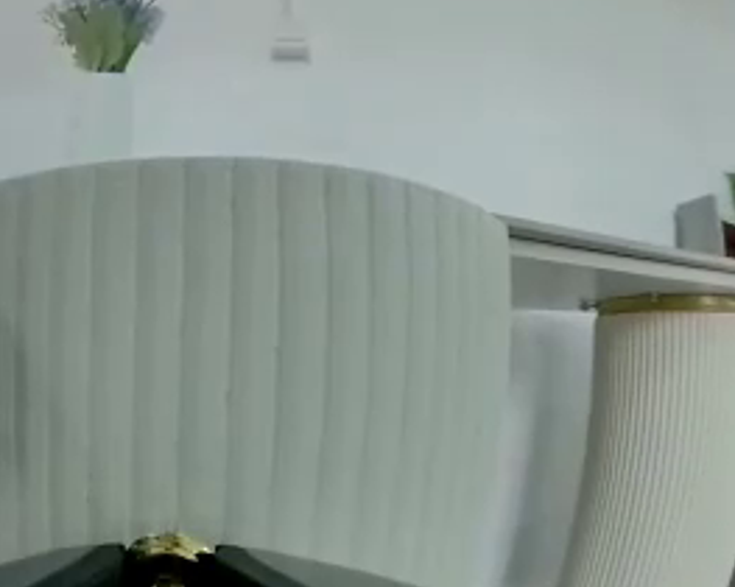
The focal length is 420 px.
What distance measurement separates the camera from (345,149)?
95.5 cm

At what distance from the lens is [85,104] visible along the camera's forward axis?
0.351m

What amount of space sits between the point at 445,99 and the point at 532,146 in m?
0.236

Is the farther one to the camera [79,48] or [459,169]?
[459,169]

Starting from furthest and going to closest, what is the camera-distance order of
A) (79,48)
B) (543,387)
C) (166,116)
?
1. (543,387)
2. (166,116)
3. (79,48)

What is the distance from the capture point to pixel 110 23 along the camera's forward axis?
34.3 centimetres

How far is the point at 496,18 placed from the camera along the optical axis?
112.3 cm

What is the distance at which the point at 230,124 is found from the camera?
897 mm

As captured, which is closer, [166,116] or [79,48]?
[79,48]

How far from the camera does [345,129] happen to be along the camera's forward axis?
962 millimetres

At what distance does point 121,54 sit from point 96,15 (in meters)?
0.050

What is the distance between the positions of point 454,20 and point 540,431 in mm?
995

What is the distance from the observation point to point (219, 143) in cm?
88.5

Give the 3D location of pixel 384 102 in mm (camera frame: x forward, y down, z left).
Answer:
(997, -438, -59)

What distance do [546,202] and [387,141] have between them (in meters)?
0.404

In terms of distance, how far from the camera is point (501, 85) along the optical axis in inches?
42.82

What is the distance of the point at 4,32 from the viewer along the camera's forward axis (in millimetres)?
775

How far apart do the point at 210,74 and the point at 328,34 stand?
0.303 metres

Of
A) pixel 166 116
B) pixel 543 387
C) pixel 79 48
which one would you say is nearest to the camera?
pixel 79 48

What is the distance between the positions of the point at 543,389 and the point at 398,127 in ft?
2.147

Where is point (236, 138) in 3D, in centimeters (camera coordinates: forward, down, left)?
(89.6, -35.2, 26.8)

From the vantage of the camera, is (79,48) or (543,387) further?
(543,387)

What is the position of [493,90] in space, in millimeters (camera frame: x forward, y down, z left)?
(1078, -488, -332)
